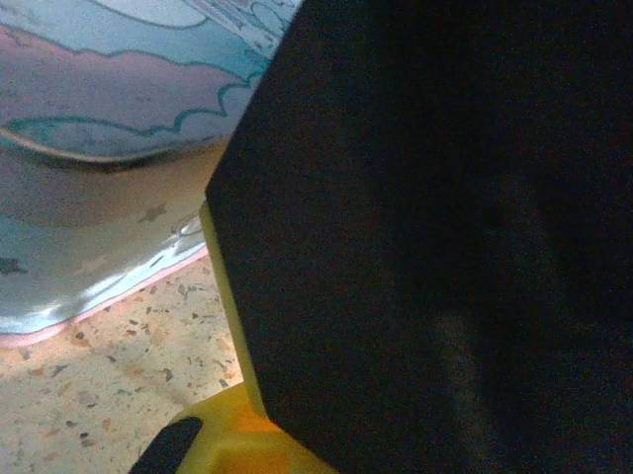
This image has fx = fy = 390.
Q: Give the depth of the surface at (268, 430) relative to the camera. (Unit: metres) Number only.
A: 0.063
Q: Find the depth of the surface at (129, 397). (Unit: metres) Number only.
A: 0.101
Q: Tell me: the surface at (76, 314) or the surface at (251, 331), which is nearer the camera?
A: surface at (251, 331)
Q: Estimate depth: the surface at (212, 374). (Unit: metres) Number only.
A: 0.118
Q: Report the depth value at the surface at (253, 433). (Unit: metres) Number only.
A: 0.060
